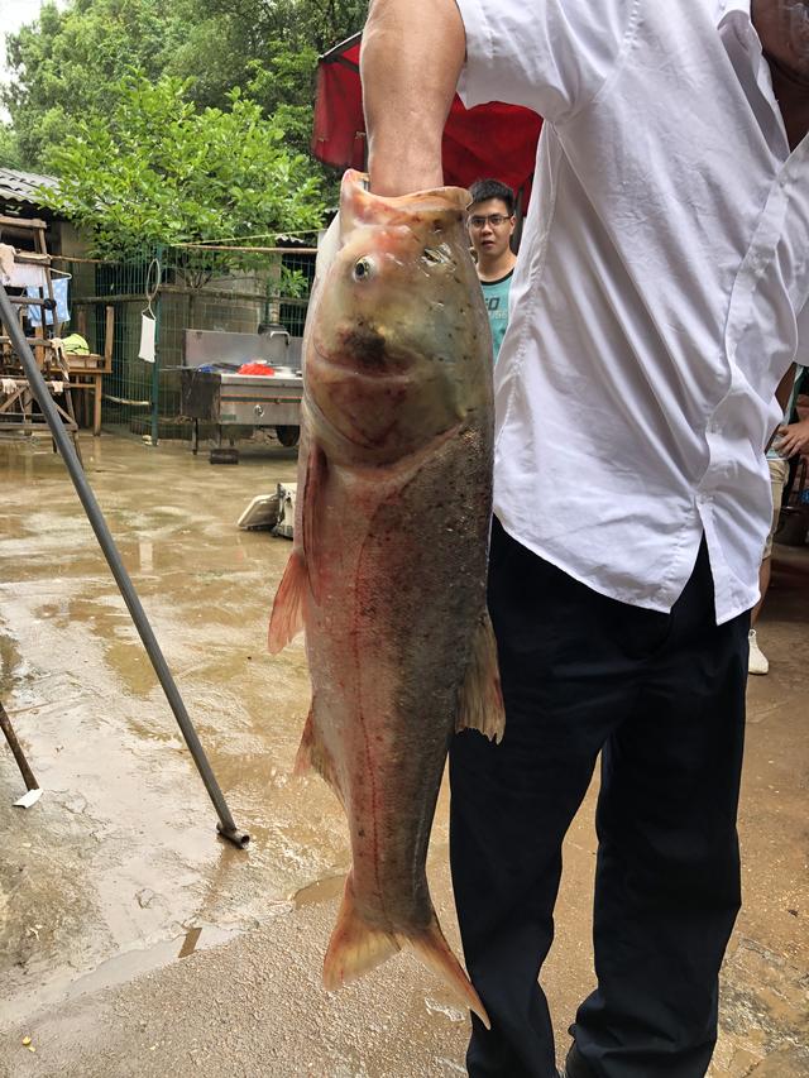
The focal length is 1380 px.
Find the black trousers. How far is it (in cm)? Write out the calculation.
Position in the image: (640, 820)
Edge pixels: (594, 1074), (609, 600)
Size in pixels = √((609 - 594)² + (1074 - 600)²) = 474 px
Physical size ≈ 71.9 cm
Distance = focal length · physical size / size in pixels = 1380 · 71.9 / 474 = 209.3 cm
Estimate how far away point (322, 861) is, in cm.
292.5
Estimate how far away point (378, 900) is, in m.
1.956
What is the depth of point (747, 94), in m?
1.973
